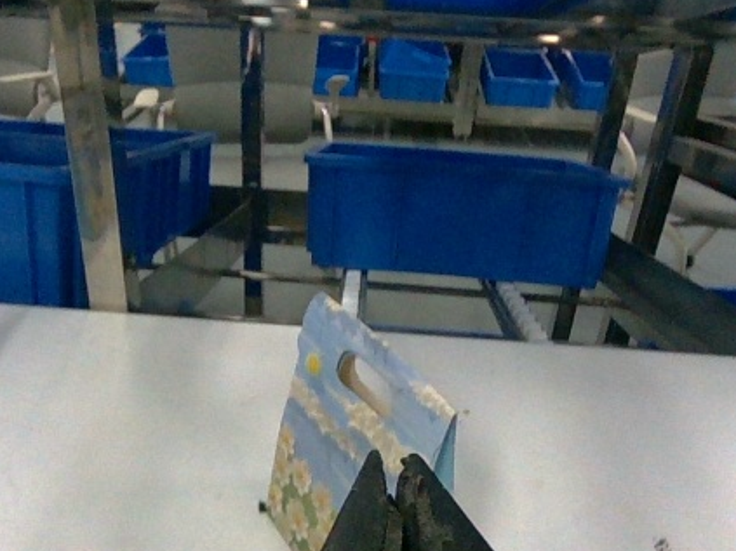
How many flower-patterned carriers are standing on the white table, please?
Just one.
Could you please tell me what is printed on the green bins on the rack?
The bins on the rack are blue rather than green, and no printing is visible on them.
Estimate depth: the daisy bag at (352, 428). Answer in centimetres. Roughly is fine. Tell me briefly.
Depth: 37 centimeters.
From where the camera stands, is the point at (642, 464) or the point at (660, 178) closer? Tell me briefly.
the point at (642, 464)
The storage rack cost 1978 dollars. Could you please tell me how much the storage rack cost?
1978 dollars.
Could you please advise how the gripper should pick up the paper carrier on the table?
Grip it gently by the top edge around the handle cutout, so the thin card isn't crushed.
